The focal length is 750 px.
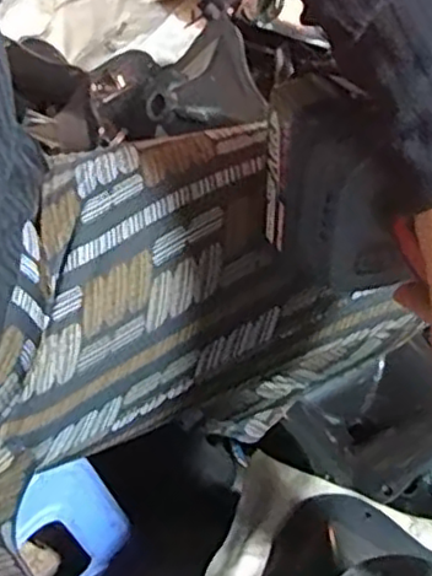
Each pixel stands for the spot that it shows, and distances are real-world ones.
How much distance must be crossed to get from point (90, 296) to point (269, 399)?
0.681 feet

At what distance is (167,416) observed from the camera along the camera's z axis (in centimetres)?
52.4

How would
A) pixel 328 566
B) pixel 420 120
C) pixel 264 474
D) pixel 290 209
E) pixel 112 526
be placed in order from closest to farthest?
pixel 420 120 < pixel 290 209 < pixel 328 566 < pixel 264 474 < pixel 112 526

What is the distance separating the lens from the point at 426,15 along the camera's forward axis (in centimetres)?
29.6

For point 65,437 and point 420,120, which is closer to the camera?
point 420,120

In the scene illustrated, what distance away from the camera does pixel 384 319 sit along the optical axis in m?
0.50

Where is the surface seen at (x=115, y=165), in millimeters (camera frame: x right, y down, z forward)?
(-66, -81, 503)

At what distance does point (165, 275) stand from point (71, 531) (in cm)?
24.9

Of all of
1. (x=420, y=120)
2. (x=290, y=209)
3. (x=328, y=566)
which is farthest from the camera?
(x=328, y=566)

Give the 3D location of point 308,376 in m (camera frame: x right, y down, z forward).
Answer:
(0.073, 0.070, 0.587)

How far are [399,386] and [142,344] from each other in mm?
356

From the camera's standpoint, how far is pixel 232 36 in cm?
88.6

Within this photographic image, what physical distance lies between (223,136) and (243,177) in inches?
1.56

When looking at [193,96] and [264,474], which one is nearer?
[264,474]

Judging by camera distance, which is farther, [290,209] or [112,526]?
[112,526]

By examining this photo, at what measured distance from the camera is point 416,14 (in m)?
0.30

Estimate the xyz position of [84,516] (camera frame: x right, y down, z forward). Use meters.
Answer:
(-0.108, 0.187, 0.606)

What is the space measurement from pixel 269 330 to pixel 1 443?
182 mm

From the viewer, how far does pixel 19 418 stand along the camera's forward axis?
440mm

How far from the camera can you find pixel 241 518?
0.51 m

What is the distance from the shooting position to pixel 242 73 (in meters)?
0.86

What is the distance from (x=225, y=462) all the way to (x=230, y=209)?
336 millimetres

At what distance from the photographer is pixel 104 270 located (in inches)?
18.62
